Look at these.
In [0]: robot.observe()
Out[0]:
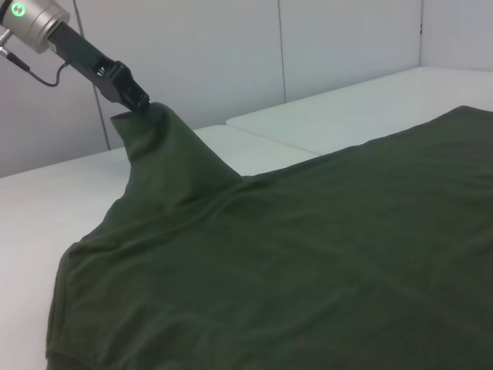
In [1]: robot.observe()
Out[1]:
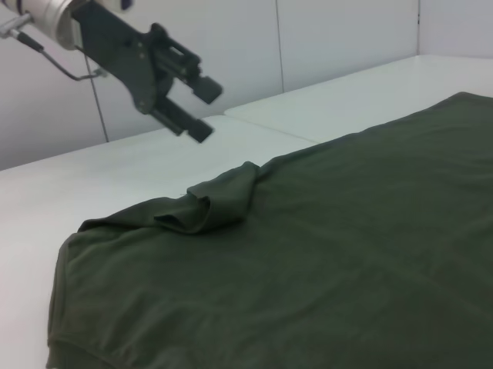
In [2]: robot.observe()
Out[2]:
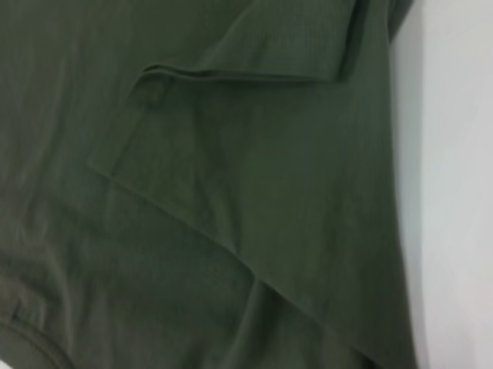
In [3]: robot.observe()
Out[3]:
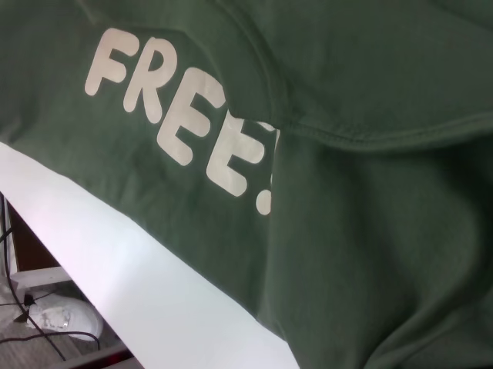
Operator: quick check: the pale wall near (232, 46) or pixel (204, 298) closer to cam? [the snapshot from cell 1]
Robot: pixel (204, 298)
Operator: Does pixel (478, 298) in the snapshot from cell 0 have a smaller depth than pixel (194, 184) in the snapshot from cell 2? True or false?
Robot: False
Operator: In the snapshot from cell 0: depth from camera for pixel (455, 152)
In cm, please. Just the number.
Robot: 63.5
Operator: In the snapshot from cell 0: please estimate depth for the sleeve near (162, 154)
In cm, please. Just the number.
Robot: 58.6
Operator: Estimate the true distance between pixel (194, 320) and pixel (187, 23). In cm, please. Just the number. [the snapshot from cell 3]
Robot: 17.7
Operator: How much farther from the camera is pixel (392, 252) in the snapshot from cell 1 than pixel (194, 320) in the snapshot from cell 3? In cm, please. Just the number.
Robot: 12.1
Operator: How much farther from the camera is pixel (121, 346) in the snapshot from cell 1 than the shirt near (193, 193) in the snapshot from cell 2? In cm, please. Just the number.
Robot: 6.9
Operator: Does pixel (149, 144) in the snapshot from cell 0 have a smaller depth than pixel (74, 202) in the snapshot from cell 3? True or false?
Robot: False
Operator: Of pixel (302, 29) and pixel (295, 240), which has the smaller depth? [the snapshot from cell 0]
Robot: pixel (295, 240)
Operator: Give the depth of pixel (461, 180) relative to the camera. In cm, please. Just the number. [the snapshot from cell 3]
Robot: 20.5
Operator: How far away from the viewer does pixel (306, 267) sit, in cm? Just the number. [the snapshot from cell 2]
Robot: 22.2
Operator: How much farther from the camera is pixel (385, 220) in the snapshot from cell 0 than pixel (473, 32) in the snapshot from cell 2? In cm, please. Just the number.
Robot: 25.8
